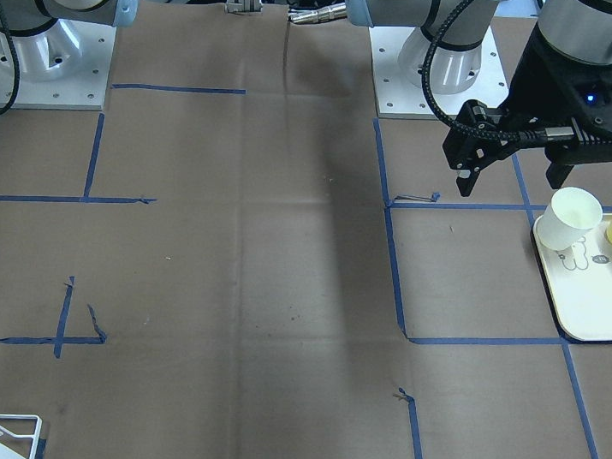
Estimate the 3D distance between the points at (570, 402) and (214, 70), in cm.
81.1
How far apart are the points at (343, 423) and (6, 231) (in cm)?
58.7
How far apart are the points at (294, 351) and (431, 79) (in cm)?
56.8
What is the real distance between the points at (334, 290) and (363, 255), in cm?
8.2
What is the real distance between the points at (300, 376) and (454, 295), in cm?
27.0
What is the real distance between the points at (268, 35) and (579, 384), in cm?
81.4
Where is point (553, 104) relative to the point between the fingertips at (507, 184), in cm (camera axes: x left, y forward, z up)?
1.3, -12.9, 4.6
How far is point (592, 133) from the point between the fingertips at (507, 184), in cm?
18.0
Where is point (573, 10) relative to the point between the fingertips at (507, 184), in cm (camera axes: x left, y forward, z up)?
2.3, -18.2, 9.6
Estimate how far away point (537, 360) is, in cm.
86.2
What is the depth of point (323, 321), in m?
0.875
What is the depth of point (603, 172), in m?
1.037
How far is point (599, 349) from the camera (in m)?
0.871
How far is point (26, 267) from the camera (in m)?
0.897
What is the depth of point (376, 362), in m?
0.847
